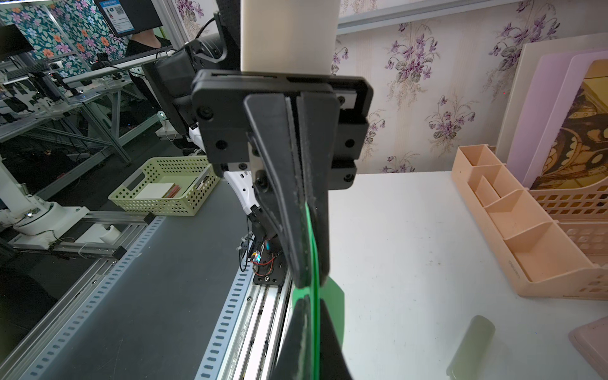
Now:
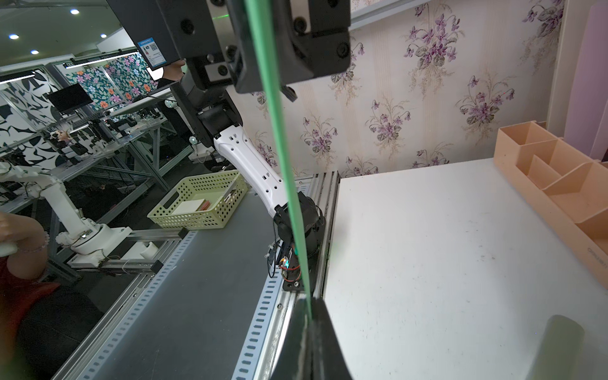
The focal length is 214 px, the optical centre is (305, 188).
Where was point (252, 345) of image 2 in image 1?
[221, 335]
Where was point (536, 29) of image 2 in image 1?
[498, 63]
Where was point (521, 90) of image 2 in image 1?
[480, 114]
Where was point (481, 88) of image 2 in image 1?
[449, 107]
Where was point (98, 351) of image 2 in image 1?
[51, 340]
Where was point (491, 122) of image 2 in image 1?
[453, 139]
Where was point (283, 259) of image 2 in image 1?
[255, 253]
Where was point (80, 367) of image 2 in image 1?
[32, 357]
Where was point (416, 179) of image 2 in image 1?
[384, 184]
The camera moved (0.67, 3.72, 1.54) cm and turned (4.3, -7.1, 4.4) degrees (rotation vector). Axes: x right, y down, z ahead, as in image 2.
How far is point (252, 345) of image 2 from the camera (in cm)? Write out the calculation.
Match in image 1: (221, 335)
Lens distortion: small, but non-square pixels can throw off triangulation
Depth ≈ 39.4 cm
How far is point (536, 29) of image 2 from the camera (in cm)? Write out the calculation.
Match in image 1: (498, 63)
Lens distortion: small, but non-square pixels can throw off triangulation
Depth ≈ 45.3 cm
